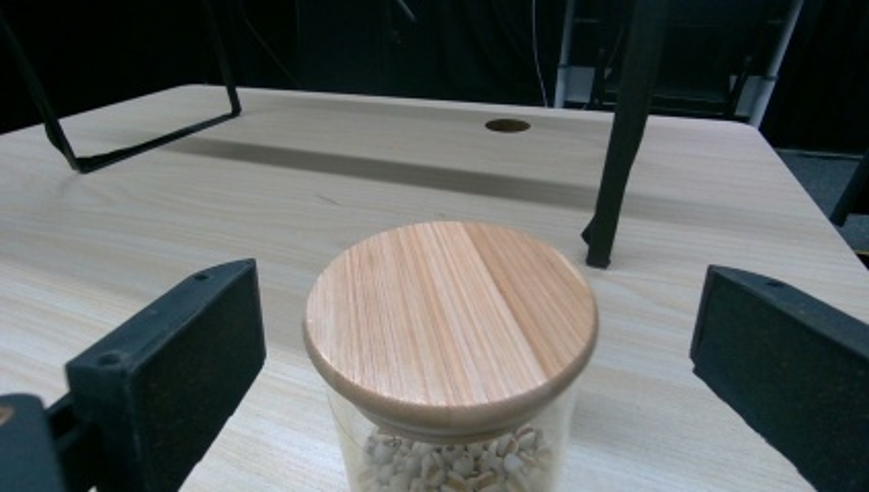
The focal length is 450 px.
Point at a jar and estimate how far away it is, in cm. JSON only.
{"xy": [451, 339], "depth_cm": 9.1}
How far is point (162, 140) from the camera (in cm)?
46.8
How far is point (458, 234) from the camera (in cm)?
12.6
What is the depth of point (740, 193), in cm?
33.4
